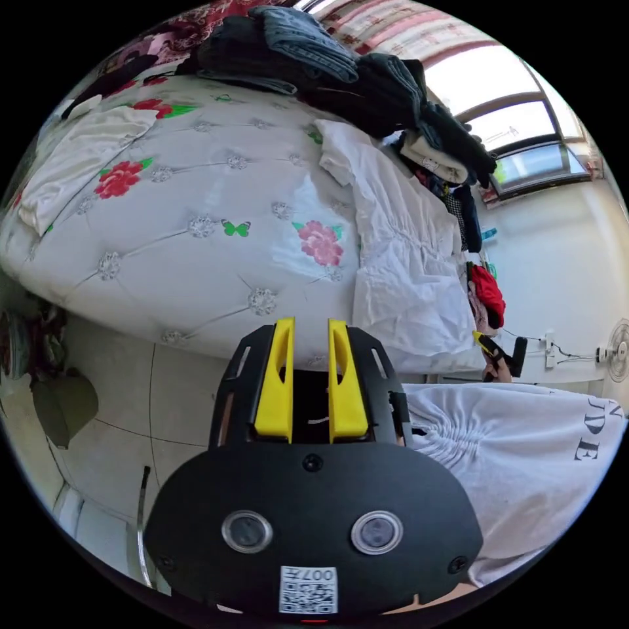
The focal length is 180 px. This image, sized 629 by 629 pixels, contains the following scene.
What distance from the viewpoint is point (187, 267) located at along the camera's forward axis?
0.20 meters

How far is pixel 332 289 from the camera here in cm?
31.1

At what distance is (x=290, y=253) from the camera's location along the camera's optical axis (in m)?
0.28

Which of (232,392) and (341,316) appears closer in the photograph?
(232,392)

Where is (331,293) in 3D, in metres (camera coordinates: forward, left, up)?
(0.308, -0.023, 0.045)

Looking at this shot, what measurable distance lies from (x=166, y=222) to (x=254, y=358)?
0.25m

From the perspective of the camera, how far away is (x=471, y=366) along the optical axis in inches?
32.27

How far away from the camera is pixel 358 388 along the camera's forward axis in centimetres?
7.7

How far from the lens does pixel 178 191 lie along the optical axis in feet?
0.62

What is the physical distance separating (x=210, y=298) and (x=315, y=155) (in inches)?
15.99

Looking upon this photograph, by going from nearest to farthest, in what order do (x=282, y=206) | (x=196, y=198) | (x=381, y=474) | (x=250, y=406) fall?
(x=381, y=474) < (x=250, y=406) < (x=196, y=198) < (x=282, y=206)

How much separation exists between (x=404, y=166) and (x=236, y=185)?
81.7cm

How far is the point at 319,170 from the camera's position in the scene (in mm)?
336

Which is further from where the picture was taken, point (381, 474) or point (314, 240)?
point (314, 240)

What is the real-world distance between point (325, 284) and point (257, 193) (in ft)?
0.64

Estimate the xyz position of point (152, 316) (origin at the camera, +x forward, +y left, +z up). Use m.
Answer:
(0.179, 0.209, 0.005)

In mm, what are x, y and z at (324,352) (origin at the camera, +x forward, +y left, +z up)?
(291, -11, -51)

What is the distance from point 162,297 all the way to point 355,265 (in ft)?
1.08

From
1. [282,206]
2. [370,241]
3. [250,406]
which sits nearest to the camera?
[250,406]

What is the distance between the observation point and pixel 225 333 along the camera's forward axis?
0.749ft

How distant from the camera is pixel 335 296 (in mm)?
312

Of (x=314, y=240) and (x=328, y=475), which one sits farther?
(x=314, y=240)

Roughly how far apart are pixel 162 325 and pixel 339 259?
1.005ft
